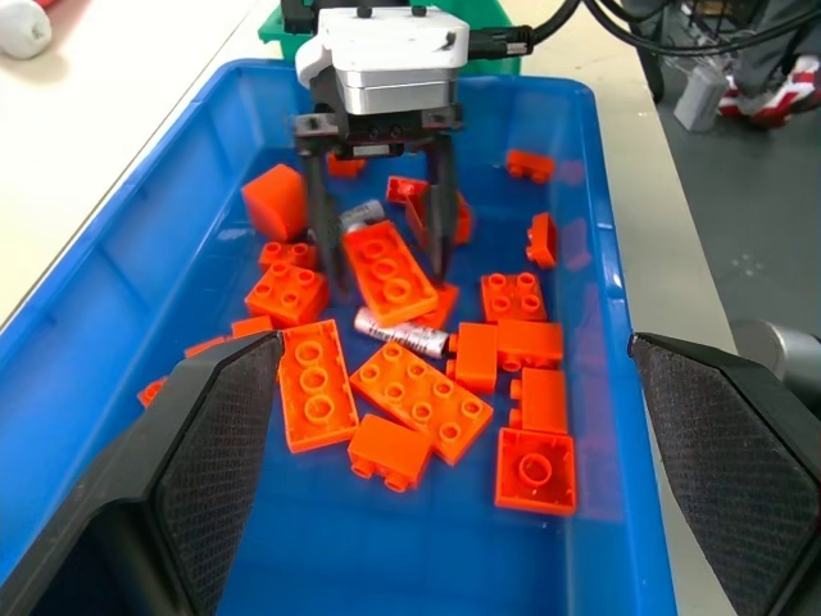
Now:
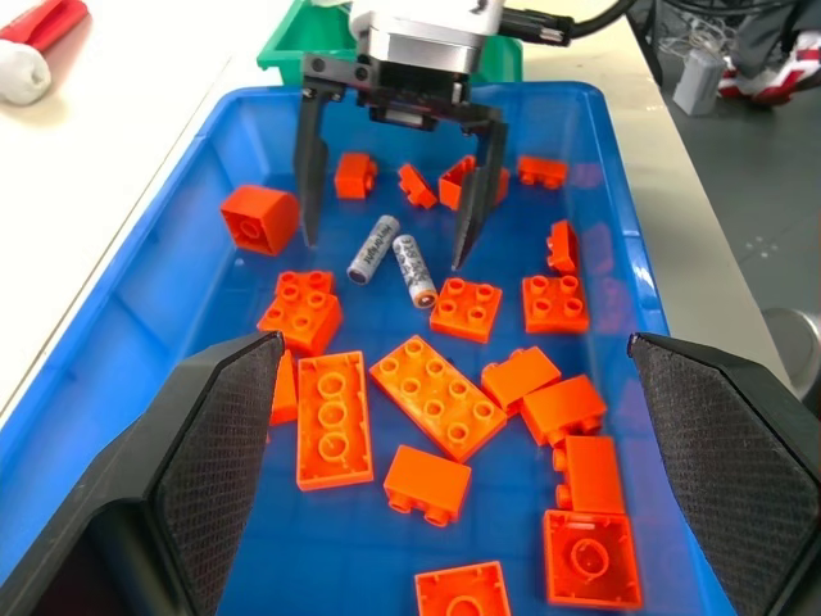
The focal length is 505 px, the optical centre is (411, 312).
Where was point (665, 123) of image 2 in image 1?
[654, 131]
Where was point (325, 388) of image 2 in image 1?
[302, 355]
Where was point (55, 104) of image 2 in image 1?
[56, 61]
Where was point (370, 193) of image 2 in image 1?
[361, 171]
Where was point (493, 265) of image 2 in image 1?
[474, 250]
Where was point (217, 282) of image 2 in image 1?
[203, 247]
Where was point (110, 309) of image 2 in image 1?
[94, 261]
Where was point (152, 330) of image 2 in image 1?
[134, 286]
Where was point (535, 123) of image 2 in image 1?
[527, 117]
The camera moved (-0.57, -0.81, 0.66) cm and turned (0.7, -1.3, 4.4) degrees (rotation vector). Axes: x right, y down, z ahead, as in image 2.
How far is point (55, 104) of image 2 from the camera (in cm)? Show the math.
In image 1: (56, 61)
Lens distortion: too large to triangulate
Depth by eye ≈ 44.1 cm
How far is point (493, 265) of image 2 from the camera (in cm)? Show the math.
In image 1: (474, 250)
Lens distortion: small
With the camera's turn undone = (474, 250) rotated by (-0.7, 1.3, -4.4) degrees = (481, 251)
Parallax in y = 251 - 265 = -14 px
Pixels from centre = 251 - 312 = -61 px
Depth = (focal length · move down - pixels from centre · move ahead) / parallax = (505 · (-0.81) - (-61) · 0.66) / (-14) = (-409.05 - (-40.26)) / (-14) = -368.79 / (-14) = 26.3 cm
